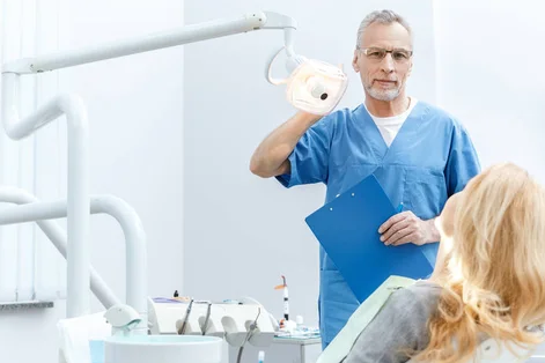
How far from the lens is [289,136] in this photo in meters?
1.89

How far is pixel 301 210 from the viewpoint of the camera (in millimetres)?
3686

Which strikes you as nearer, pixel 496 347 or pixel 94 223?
pixel 496 347

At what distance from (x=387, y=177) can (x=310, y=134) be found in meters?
0.25

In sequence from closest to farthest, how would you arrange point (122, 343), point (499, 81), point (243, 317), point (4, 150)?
point (122, 343), point (243, 317), point (4, 150), point (499, 81)

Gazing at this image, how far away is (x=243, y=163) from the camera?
3.89 metres

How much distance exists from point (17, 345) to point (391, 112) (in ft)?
6.13

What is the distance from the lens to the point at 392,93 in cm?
200

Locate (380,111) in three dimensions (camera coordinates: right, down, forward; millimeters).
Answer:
(291, -189, 2083)

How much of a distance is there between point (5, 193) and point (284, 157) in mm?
714

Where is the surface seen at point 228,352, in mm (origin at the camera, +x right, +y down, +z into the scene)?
(-209, 812, 3643)

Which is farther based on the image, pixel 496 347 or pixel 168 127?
pixel 168 127

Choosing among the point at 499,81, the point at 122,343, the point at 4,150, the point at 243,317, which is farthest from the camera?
the point at 499,81

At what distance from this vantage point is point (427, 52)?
3636 millimetres

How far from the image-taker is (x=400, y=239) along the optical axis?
1.74 metres

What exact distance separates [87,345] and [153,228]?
2570 mm

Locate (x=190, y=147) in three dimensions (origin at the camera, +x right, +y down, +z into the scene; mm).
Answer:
(-435, -181, 4070)

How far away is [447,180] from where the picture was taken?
6.78 ft

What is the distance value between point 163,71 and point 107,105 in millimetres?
477

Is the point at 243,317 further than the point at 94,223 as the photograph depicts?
No

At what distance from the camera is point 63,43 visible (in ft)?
11.3

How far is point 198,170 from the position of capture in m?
4.03

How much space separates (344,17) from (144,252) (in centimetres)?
238
